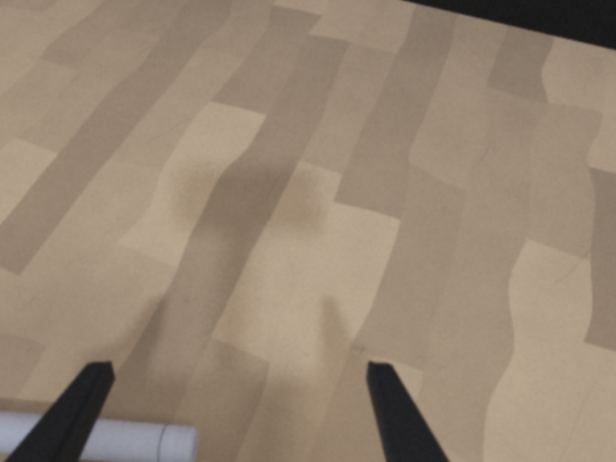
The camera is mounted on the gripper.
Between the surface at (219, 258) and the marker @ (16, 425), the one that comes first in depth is the marker @ (16, 425).
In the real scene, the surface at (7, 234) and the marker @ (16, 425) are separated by 10 cm, point to point.
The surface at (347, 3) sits 30 cm from the camera.
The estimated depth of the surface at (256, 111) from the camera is 24 cm.
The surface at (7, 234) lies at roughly 20 cm from the camera.
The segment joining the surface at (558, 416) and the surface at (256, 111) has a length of 21 cm.
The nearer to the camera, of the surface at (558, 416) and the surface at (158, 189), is the surface at (558, 416).
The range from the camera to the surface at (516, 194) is 23 cm.
